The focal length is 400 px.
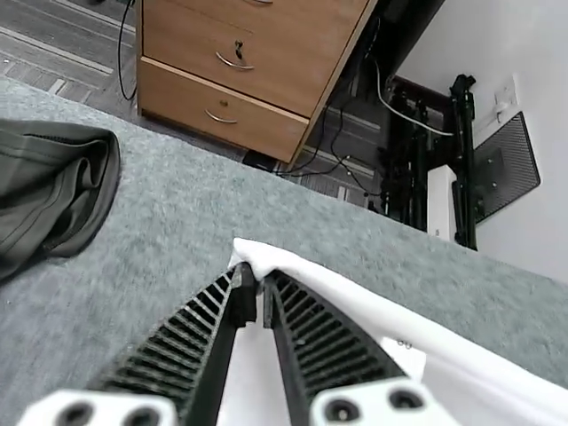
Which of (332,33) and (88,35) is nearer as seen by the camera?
(332,33)

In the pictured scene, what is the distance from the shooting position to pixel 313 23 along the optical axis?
0.890 metres

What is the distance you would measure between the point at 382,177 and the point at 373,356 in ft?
4.401

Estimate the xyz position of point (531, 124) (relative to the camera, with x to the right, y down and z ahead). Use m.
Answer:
(0.716, -0.232, 1.121)

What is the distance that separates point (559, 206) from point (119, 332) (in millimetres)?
1008

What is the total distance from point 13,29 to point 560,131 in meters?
1.578

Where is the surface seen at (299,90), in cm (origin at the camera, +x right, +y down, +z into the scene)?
(6.8, -30.2, 103.5)

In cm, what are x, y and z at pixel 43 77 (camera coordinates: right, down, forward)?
(-67.7, -38.4, 118.8)

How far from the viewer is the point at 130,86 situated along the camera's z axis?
1259 mm

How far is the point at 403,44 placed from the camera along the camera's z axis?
1499mm

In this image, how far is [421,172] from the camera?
4.388 feet

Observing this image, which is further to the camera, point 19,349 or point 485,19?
point 485,19

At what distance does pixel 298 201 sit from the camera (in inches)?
14.36

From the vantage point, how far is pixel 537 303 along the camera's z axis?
1.242 ft

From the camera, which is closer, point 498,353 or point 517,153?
point 498,353

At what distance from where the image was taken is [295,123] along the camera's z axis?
3.662 feet

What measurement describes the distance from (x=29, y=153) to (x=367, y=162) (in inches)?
48.17

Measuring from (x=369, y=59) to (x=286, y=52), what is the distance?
0.858 meters

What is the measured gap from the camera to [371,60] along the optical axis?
5.534 ft

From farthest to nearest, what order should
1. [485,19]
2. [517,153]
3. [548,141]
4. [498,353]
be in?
[485,19]
[517,153]
[548,141]
[498,353]

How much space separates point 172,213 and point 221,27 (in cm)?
75.0

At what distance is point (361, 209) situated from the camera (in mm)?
380

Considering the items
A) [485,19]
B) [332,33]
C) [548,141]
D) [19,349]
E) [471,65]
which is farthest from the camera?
[471,65]
